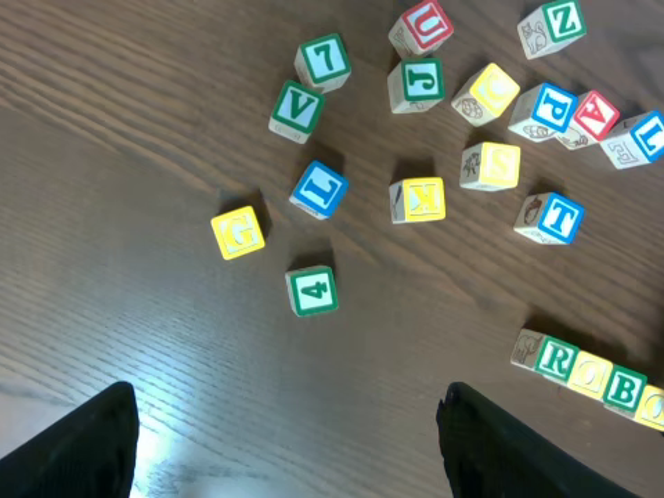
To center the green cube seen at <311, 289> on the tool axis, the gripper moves 1.9 cm to the right and 9.1 cm down.
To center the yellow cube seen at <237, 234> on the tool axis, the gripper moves 3.3 cm to the left and 5.4 cm down.
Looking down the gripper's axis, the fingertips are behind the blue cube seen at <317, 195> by 22.8 cm.
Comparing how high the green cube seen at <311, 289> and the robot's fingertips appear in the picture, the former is higher.
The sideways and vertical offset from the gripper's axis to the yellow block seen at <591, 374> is 23.2 cm to the right and 16.0 cm down.
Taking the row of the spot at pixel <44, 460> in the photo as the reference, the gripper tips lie above it.
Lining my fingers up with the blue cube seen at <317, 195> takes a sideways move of 2.2 cm to the right.
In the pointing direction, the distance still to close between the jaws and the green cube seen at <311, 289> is 19.9 cm.
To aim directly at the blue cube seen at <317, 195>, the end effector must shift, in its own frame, down.
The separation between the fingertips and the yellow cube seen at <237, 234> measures 22.1 cm.
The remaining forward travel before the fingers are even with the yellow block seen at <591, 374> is 19.1 cm.
